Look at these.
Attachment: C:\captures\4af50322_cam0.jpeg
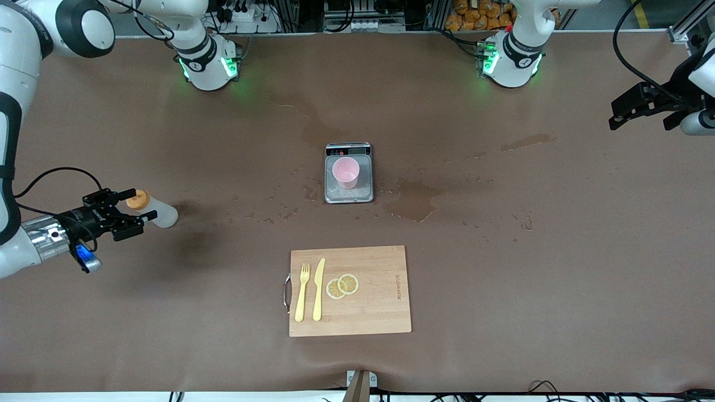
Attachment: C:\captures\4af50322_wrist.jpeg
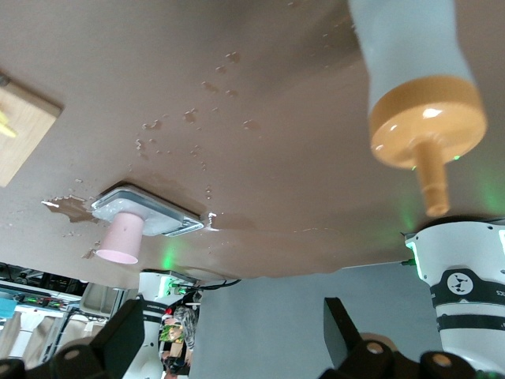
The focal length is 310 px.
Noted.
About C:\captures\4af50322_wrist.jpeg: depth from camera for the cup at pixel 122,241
roughly 56.1 cm
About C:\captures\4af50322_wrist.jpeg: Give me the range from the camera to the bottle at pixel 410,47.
roughly 18.4 cm
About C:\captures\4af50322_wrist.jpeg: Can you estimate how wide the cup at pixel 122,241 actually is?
roughly 6.2 cm
